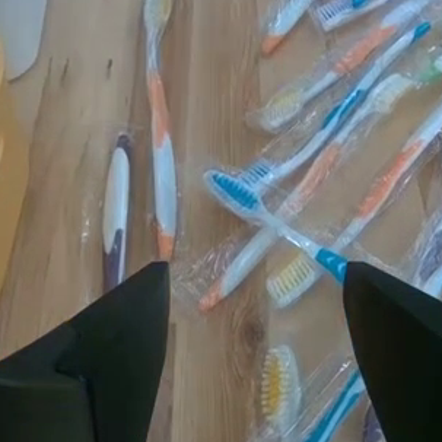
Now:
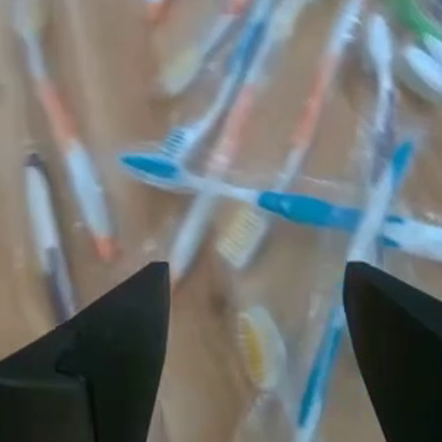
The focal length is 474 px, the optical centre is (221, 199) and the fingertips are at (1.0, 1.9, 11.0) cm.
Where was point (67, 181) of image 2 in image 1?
[150, 174]
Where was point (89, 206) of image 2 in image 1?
[162, 203]
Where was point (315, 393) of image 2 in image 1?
out of view
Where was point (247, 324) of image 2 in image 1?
[273, 359]
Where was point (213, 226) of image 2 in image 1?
[267, 261]
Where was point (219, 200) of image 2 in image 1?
[280, 240]
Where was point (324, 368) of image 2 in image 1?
[334, 426]
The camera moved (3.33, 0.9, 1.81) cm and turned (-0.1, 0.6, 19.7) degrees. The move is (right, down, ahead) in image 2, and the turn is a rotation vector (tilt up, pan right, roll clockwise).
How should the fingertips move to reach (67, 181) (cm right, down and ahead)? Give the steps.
Match in image 1: (150, 174)
Lens distortion: small
Without the rotation = (150, 174) rotated by (0.1, -0.6, -19.7) degrees = (141, 199)
Disparity in x = 141 - 67 = 74 px
Pixels from centre = 141 - 221 = -80 px
Depth = (focal length × move right - pixels from centre × move ahead) / disparity = (474 × 3.33 - (-80) × 1.81) / 74 = (1578.42 - (-144.8)) / 74 = 1723.22 / 74 = 23.3 cm
Right of the camera = (x - centre x) × depth / focal length = (67 - 221) × 23.3 / 474 = -7.6 cm
Down from the camera = (y - centre y) × depth / focal length = (181 - 199) × 23.3 / 474 = -0.9 cm
Offset = (right, down, depth) - fingertips = (-7.6, -0.9, 23.3) - (1.0, 1.9, 11.0) = (-8.6, -2.8, 12.3) cm
Between the fingers? no
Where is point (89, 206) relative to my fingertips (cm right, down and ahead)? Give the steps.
Match in image 1: (162, 203)
Lens distortion: small
Without the rotation = (162, 203) rotated by (0.1, -0.6, -19.7) degrees = (162, 223)
Disparity in x = 162 - 89 = 73 px
Pixels from centre = 162 - 221 = -59 px
Depth = (focal length × move right - pixels from centre × move ahead) / disparity = (474 × 3.33 - (-59) × 1.81) / 73 = (1578.42 - (-106.79)) / 73 = 1685.21 / 73 = 23.1 cm
Right of the camera = (x - centre x) × depth / focal length = (89 - 221) × 23.1 / 474 = -6.4 cm
Down from the camera = (y - centre y) × depth / focal length = (206 - 199) × 23.1 / 474 = 0.3 cm
Offset = (right, down, depth) - fingertips = (-6.4, 0.3, 23.1) - (1.0, 1.9, 11.0) = (-7.4, -1.6, 12.1) cm
Between the fingers? no
